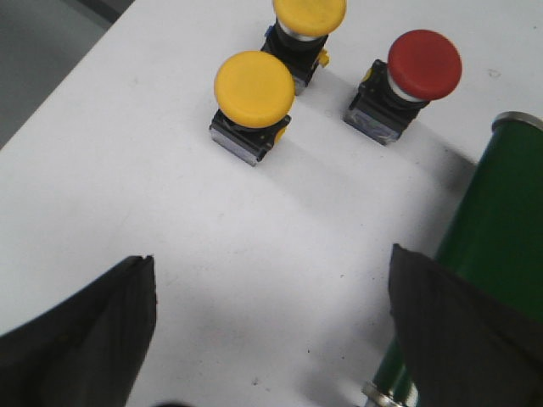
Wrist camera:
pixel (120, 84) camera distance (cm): 26.5
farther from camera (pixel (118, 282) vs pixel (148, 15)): pixel (148, 15)
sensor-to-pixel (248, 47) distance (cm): 28.2
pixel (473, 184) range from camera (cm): 21.4
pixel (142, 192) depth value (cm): 25.2
